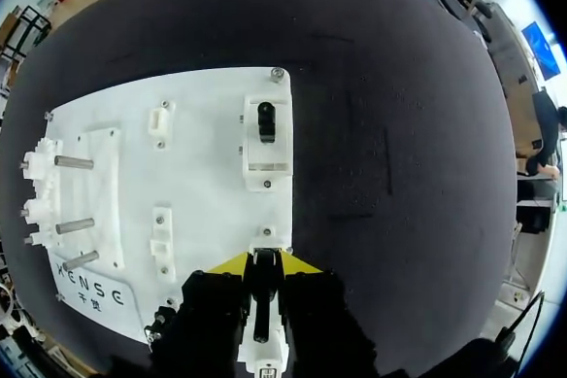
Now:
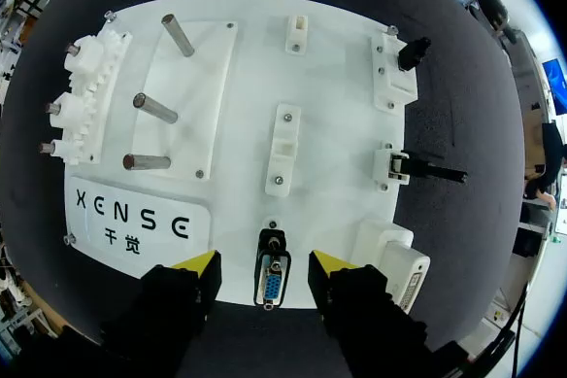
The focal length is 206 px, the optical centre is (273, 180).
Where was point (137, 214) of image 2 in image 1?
[92, 285]
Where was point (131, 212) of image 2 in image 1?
[89, 283]
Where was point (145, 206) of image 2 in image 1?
[95, 281]
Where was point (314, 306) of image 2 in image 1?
hidden
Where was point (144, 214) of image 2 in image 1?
[96, 286]
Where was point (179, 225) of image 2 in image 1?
[116, 296]
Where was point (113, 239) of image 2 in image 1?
[84, 300]
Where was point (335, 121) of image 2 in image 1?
[204, 215]
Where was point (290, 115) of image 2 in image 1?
[162, 217]
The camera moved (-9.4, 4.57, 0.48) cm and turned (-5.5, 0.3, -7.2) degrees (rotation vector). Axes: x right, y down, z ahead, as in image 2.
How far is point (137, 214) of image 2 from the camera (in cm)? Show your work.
Same point in image 1: (92, 285)
Lens distortion: too large to triangulate
Depth ≈ 12.8 cm
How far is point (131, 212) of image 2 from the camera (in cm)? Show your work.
Same point in image 1: (89, 283)
Lens distortion: too large to triangulate
Depth ≈ 12.7 cm
